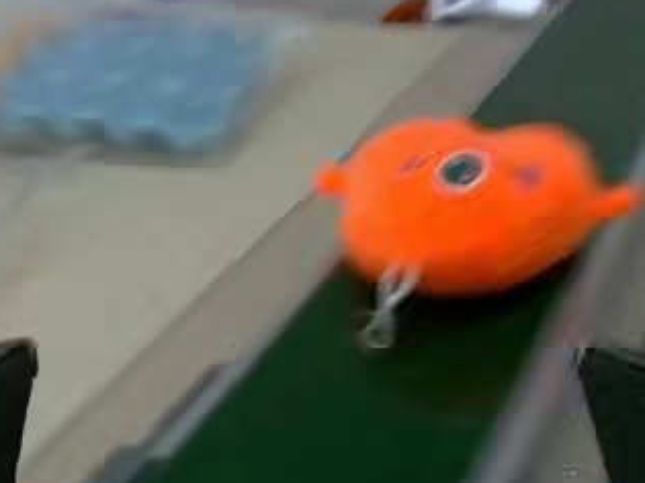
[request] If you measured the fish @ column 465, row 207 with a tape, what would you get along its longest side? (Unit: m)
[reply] 0.102
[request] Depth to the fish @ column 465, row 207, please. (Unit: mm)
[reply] 246
